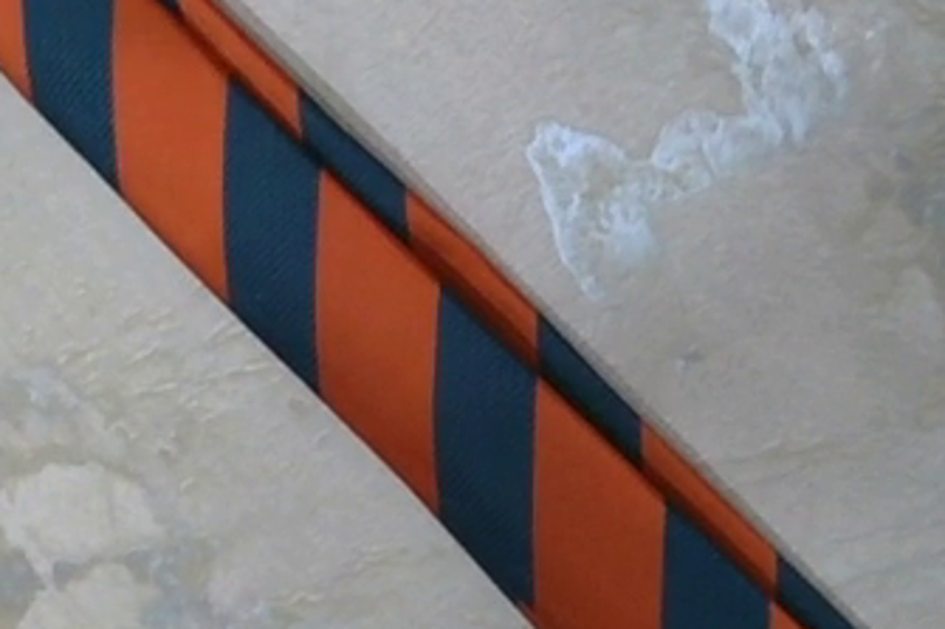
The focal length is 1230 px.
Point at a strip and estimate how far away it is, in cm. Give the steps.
Position in the image: (464, 385)
Opposite edges: (280, 355), (428, 204)
Size in pixels = √((428 − 280)² + (355 − 204)²) = 211 px
Physical size ≈ 4.1 cm
Depth = focal length × physical size / size in pixels = 1230 × 4.1 / 211 = 23.9 cm
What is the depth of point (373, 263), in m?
0.227
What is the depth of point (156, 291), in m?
0.256
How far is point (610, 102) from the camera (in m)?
0.216
